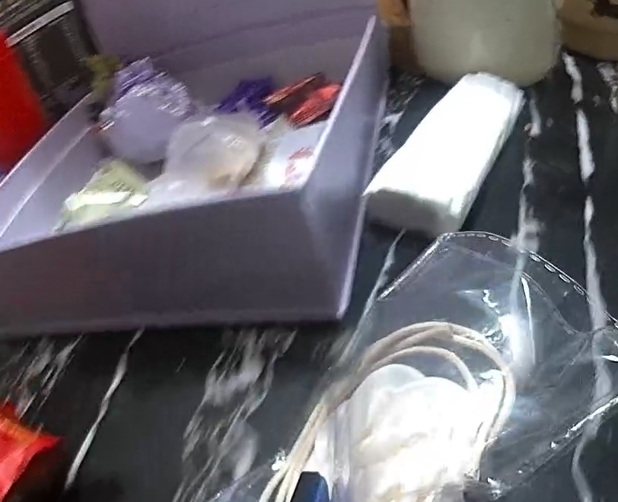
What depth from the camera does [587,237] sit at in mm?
174

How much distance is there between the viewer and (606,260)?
6.39 inches

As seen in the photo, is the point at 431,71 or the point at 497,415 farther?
the point at 431,71

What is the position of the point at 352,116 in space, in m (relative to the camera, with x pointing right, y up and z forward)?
(0.017, 0.059, 0.199)

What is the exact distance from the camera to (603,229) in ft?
0.575

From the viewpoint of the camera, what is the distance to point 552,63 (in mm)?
270

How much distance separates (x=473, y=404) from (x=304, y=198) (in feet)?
0.251

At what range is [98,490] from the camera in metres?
0.145

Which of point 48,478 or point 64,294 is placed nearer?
point 48,478

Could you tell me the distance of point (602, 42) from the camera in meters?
0.303

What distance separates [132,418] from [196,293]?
5.4 cm

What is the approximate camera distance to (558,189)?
0.200 metres

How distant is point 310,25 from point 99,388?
26.3 centimetres

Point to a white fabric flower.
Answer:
(416, 422)

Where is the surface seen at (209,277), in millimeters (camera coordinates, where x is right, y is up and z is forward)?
(-37, -9, 171)

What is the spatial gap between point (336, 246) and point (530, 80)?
0.198 meters

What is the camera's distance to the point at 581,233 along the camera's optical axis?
0.176 m

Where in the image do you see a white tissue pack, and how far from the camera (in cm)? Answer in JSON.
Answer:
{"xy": [447, 148], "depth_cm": 20.6}

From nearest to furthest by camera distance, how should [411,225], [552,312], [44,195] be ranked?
[552,312] → [411,225] → [44,195]
